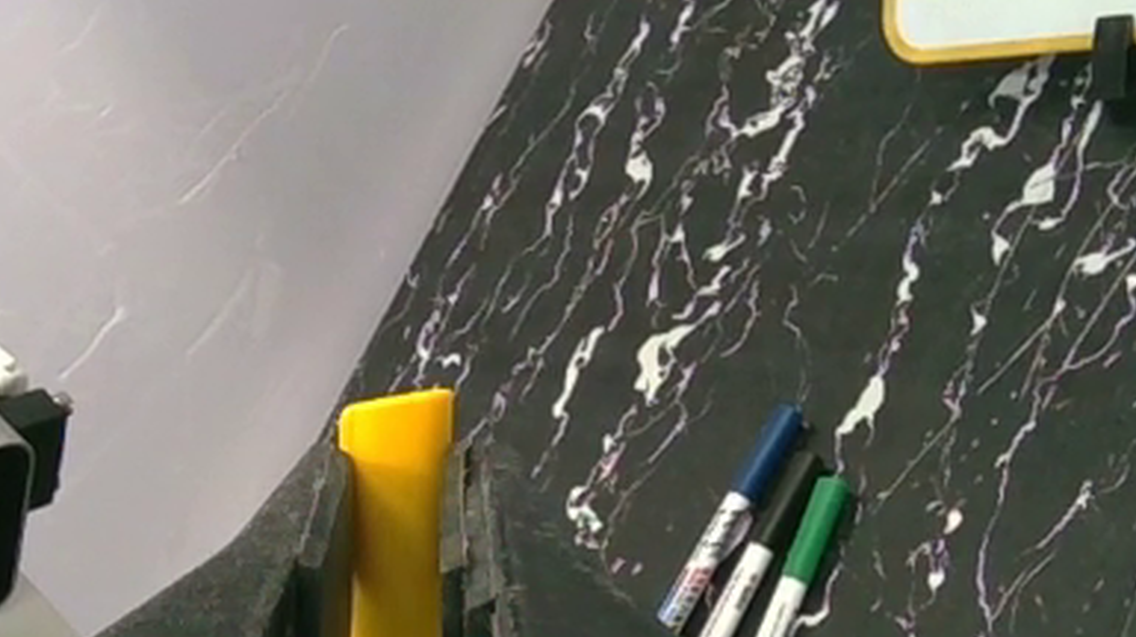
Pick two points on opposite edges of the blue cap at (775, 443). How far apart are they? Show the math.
True span ~ 4.1 cm
Endpoints: (747, 495), (796, 408)
Span in pixels = sqrt((796 - 747)**2 + (495 - 408)**2) = 100 px
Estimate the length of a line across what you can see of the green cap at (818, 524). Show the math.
True span ~ 4.0 cm
Endpoints: (797, 578), (837, 479)
Span in pixels = sqrt((837 - 797)**2 + (578 - 479)**2) = 107 px
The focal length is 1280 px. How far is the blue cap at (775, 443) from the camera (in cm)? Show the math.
Distance = focal length * true span / span in pixels = 1280 * 4.1 / 100 = 52.5 cm
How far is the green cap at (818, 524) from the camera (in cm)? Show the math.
Distance = focal length * true span / span in pixels = 1280 * 4.0 / 107 = 47.9 cm
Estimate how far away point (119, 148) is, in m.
0.751
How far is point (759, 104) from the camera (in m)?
0.656
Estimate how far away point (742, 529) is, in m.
0.514
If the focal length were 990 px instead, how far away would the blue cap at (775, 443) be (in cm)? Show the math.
Distance = focal length * true span / span in pixels = 990 * 4.1 / 100 = 40.6 cm
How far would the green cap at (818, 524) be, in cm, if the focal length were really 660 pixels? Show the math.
Distance = focal length * true span / span in pixels = 660 * 4.0 / 107 = 24.7 cm
